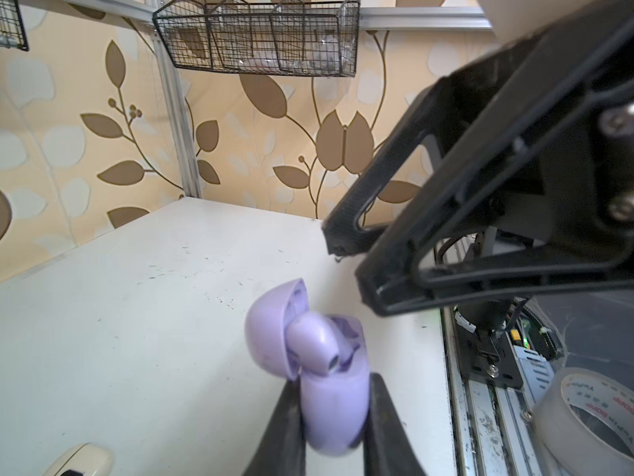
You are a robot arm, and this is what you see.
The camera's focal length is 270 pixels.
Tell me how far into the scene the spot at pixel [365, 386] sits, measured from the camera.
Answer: It's roughly 71 millimeters from the lens.
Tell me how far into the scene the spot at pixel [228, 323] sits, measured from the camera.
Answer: It's roughly 395 millimeters from the lens.
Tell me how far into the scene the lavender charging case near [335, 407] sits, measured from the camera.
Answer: It's roughly 67 millimeters from the lens.
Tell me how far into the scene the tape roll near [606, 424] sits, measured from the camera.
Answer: It's roughly 261 millimeters from the lens.
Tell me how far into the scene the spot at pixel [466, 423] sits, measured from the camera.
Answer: It's roughly 272 millimeters from the lens.
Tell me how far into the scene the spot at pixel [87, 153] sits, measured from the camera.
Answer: It's roughly 590 millimeters from the lens.
